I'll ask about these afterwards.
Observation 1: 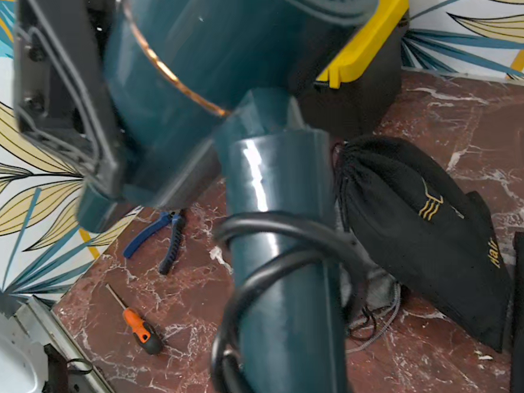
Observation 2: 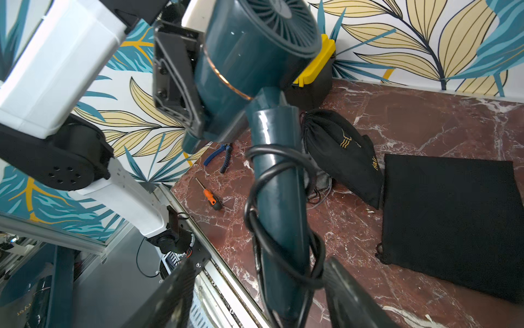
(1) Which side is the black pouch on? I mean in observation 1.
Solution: right
